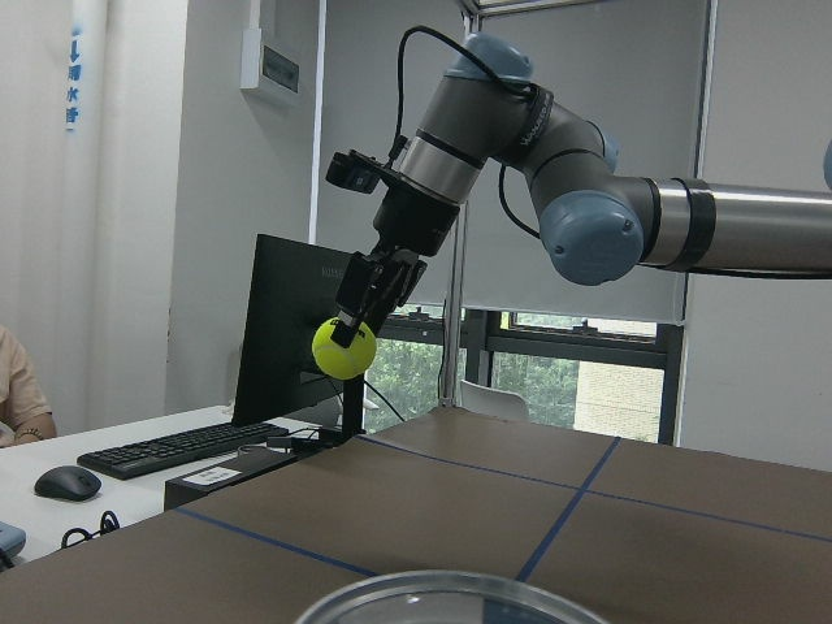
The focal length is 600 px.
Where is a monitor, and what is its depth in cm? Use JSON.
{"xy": [295, 276], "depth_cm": 107.4}
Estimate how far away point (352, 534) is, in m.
0.673
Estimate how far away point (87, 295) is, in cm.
237.8
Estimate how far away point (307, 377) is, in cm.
116.8
